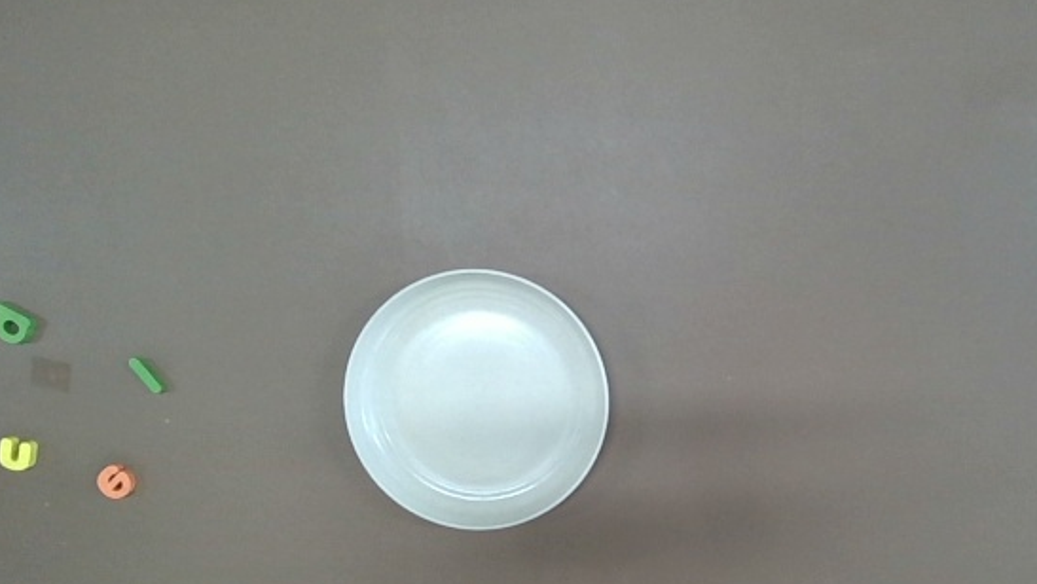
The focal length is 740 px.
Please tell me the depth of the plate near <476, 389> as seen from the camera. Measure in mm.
570 mm.
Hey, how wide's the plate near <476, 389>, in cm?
19.8 cm.
